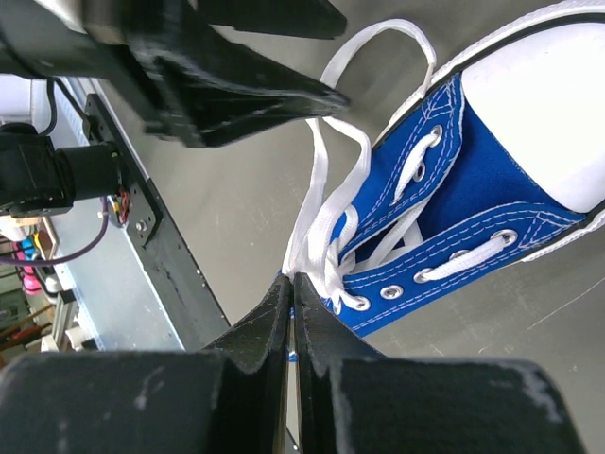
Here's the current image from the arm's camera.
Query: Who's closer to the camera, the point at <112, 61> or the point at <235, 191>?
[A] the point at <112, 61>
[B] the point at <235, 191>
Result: A
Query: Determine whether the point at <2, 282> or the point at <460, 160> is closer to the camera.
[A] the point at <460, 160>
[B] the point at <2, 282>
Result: A
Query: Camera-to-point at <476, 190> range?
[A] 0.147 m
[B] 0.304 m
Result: A
